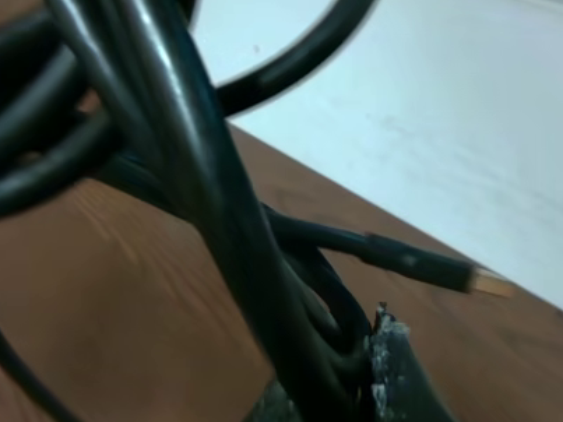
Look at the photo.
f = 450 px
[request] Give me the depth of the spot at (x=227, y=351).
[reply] 19.9in
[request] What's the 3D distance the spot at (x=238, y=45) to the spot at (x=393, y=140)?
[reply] 13.4in
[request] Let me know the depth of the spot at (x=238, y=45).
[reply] 32.2in
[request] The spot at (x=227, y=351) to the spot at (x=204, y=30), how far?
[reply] 24.1in
